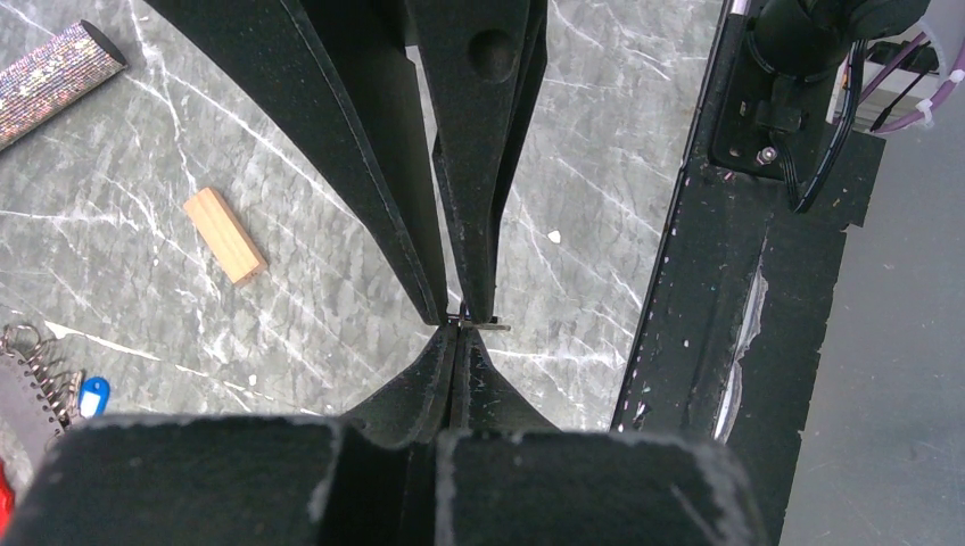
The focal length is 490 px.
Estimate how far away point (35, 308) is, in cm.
38.0
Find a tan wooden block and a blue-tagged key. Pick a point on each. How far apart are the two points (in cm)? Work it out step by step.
Tan wooden block: at (225, 238), depth ≈ 36.0 cm
Blue-tagged key: at (95, 389), depth ≈ 36.7 cm
Gap in the image plane ≈ 15.4 cm
Depth gap = 36.7 - 36.0 = 0.7 cm
Total distance = √(gap in the image plane² + depth gap²) = √(15.4² + 0.7²) = 15.4 cm
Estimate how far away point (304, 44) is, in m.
0.076
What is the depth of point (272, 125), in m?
0.383
